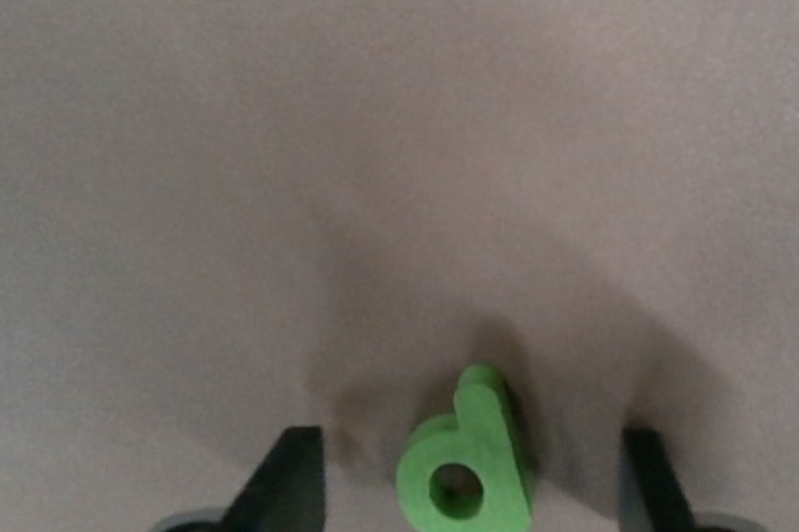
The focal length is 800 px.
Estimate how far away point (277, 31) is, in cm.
14.0
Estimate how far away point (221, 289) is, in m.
0.15
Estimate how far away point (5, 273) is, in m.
0.16
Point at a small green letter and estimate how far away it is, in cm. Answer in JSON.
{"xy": [463, 483], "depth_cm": 15.3}
